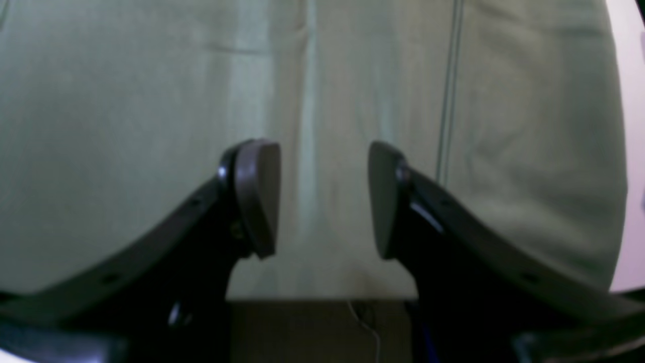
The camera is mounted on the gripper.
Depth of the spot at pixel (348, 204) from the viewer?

217 millimeters

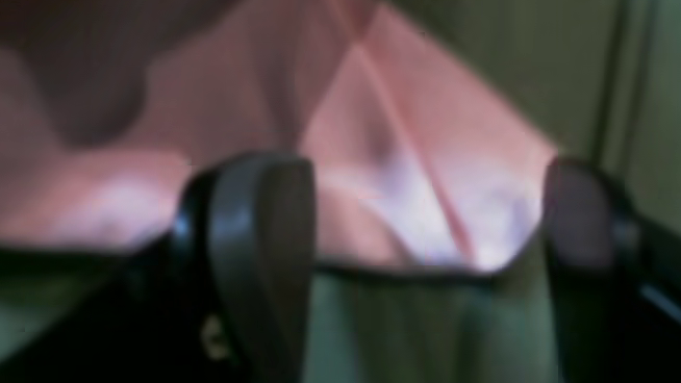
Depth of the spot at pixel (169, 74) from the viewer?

144 millimeters

